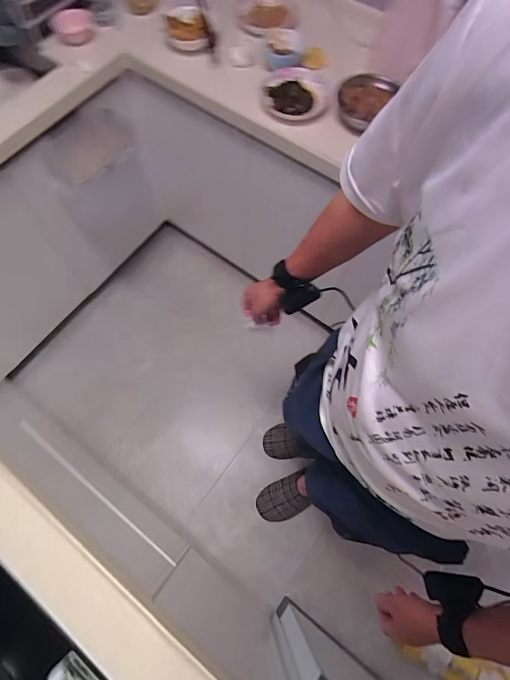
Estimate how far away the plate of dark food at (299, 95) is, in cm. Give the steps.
Edge pixels: (261, 95), (329, 95)
Physical span ≈ 17.1 cm
Span in the image = 329 − 261 = 68 px
Focal length ≈ 370 px
Distance from the camera = focal length × physical span / span in the image = 370 × 17.1 / 68 = 93.0 cm
